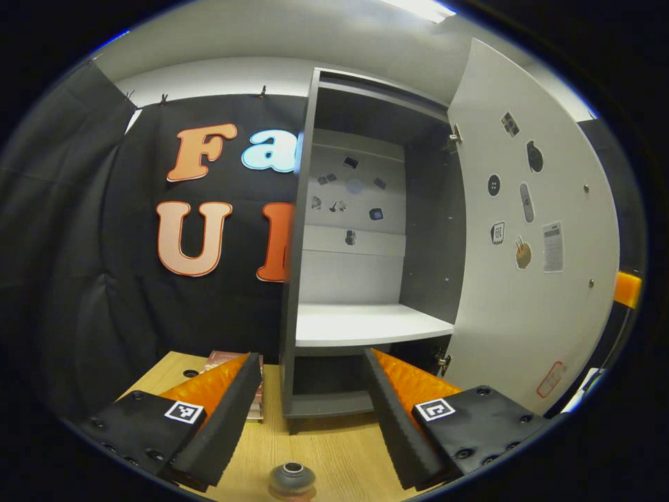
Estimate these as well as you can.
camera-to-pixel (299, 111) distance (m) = 0.82
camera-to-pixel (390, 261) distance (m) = 0.68
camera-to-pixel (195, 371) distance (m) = 0.56
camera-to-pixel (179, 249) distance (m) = 0.68
